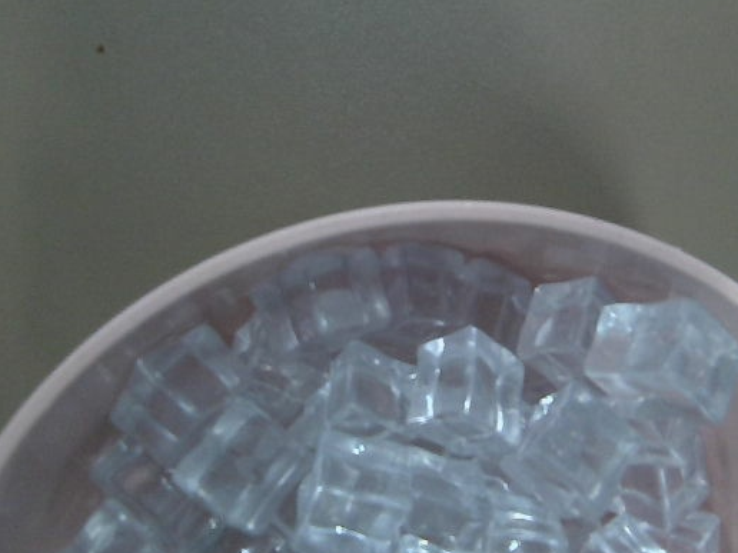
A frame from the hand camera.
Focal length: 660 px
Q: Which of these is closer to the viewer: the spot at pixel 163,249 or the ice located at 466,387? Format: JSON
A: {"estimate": "ice located at 466,387"}
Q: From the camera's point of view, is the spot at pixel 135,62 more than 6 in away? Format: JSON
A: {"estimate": true}
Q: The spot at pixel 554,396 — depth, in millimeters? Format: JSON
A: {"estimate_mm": 165}
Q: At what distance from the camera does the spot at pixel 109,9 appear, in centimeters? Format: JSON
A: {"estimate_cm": 20.2}
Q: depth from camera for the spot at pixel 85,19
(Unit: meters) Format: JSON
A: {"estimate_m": 0.202}
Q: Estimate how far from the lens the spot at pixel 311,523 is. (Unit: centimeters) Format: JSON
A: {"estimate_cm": 16.4}
